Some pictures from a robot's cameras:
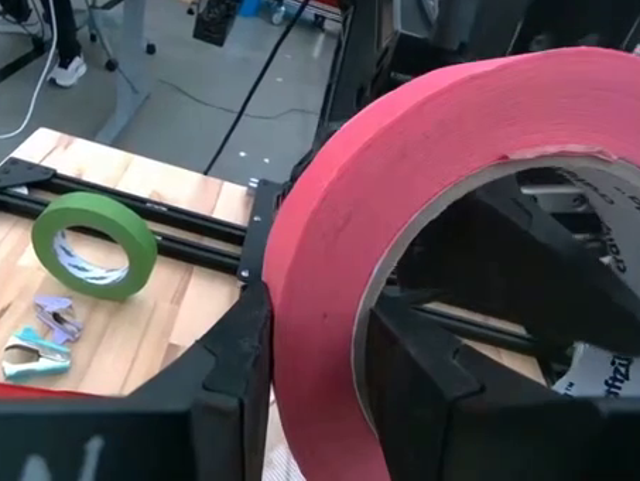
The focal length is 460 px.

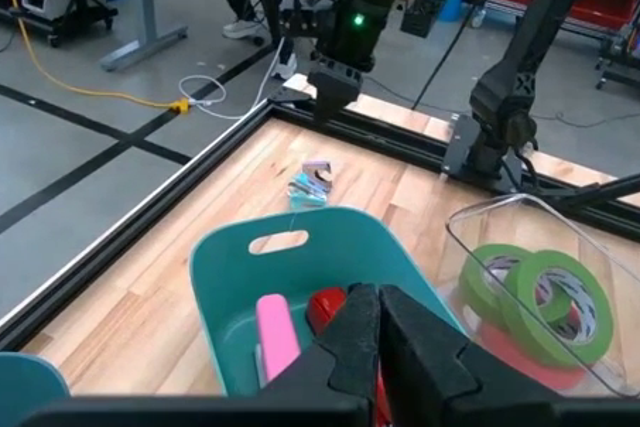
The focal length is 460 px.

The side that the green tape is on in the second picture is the right.
